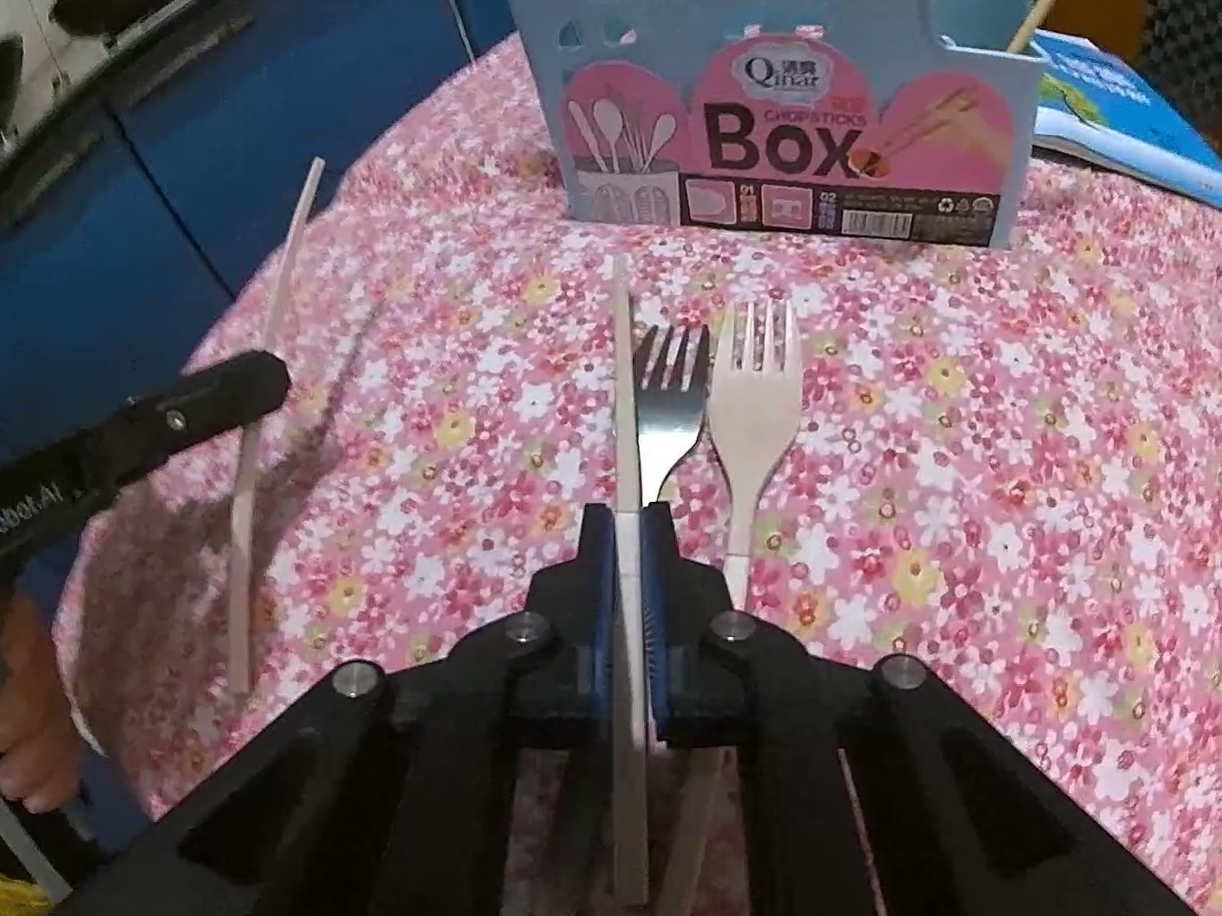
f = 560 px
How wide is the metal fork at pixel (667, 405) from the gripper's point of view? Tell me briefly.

I'd estimate 18 mm.

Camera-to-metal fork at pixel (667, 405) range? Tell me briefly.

Close to 153 mm.

